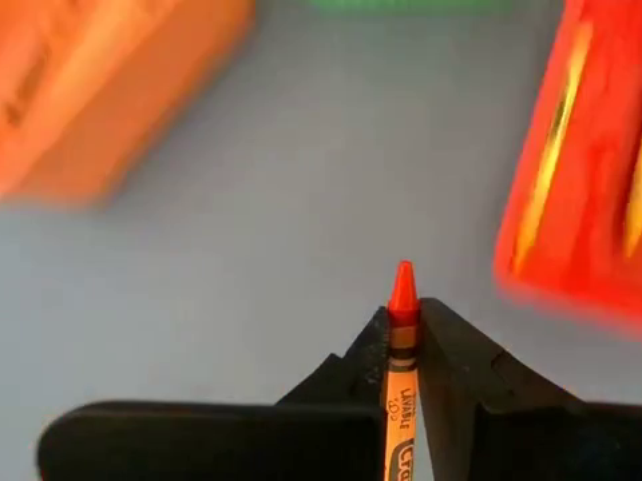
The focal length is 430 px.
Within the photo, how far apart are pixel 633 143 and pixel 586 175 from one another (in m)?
0.022

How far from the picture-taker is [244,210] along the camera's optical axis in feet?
0.628

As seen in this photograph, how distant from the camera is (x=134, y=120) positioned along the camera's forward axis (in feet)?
0.587

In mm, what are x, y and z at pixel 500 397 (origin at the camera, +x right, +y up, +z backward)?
(25, -22, -59)

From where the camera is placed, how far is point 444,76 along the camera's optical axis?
0.181m

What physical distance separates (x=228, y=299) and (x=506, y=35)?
0.163 m

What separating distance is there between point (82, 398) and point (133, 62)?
14.5cm

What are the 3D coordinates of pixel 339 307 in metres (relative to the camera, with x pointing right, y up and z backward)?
(0.008, -0.028, -0.181)

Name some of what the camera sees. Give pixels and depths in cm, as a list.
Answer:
- orange crayon (401, 333): 9.0 cm

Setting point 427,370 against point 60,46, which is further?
point 60,46

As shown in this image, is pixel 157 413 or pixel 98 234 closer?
pixel 157 413

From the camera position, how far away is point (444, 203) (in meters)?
0.177

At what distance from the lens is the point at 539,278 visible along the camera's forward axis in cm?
16.3

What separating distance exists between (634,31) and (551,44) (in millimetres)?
31

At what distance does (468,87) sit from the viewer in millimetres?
179

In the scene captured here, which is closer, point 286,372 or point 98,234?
point 286,372

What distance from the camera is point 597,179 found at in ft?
0.537

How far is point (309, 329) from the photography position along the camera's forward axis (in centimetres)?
18.2
